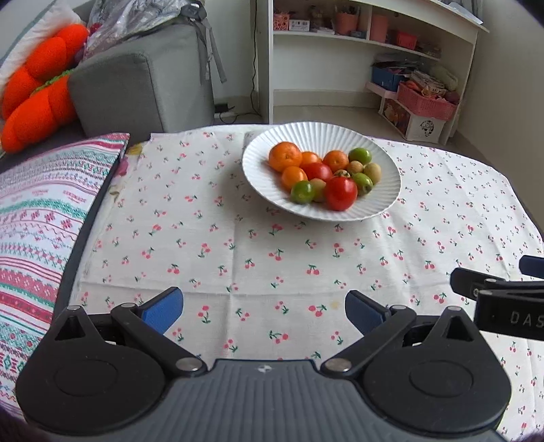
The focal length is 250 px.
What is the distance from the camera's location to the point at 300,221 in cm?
30.4

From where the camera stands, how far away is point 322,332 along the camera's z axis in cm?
22.0

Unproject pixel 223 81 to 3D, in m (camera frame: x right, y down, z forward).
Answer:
(-0.143, -0.523, 0.757)

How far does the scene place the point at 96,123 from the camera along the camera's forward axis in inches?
14.90

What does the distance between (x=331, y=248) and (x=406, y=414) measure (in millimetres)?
247

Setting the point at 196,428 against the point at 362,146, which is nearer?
the point at 196,428

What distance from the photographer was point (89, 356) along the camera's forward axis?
5.4 cm

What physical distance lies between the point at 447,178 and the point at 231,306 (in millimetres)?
424

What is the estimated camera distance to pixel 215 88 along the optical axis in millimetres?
1097

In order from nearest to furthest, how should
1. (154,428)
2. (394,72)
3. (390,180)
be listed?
(154,428) → (390,180) → (394,72)

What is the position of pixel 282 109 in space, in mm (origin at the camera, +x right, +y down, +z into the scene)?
(96, -647, 1224)

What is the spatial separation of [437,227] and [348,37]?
3.317ft

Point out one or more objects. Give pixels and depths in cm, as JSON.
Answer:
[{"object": "red tomato", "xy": [341, 193], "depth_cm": 26.0}, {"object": "cherry-print cloth", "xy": [272, 244], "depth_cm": 28.2}]

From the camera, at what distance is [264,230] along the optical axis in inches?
11.59

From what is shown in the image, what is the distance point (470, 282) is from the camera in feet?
0.408

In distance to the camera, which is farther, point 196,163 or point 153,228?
point 196,163

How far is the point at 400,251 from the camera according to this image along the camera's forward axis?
10.95 inches

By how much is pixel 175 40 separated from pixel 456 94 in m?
1.228
